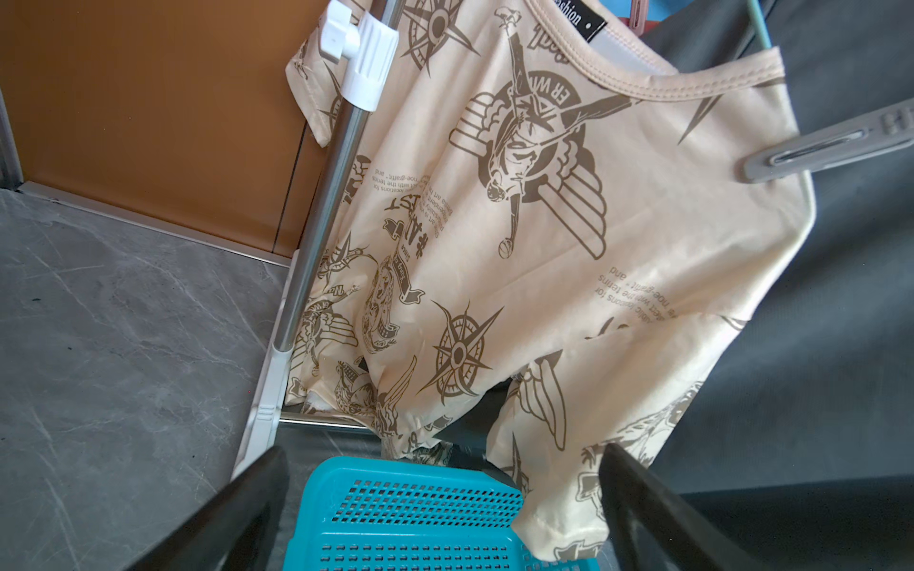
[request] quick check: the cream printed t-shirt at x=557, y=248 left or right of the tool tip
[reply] Right.
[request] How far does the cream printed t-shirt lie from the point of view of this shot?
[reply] 26.1 centimetres.
